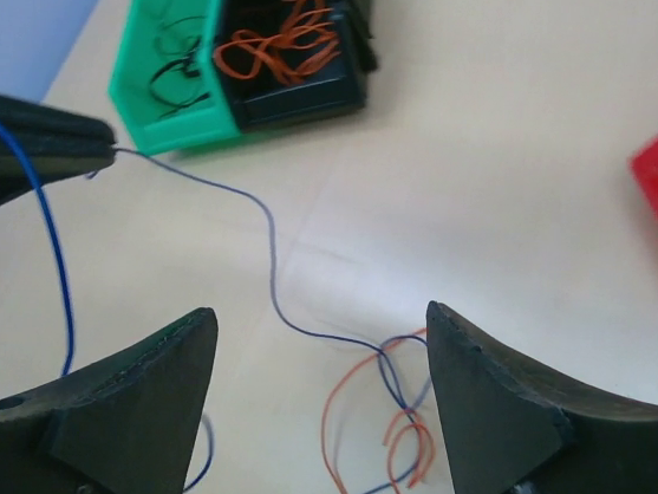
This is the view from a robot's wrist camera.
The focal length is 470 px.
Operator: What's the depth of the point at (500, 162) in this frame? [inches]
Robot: Estimated at 12.8 in.
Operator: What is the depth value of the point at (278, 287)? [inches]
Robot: Estimated at 14.8 in.
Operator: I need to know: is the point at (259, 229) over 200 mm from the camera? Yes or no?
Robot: yes
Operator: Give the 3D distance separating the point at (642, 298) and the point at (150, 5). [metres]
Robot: The distance is about 0.501 m.
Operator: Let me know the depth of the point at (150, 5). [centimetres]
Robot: That's 47.5 cm.
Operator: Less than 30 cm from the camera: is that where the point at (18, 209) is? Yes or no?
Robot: no
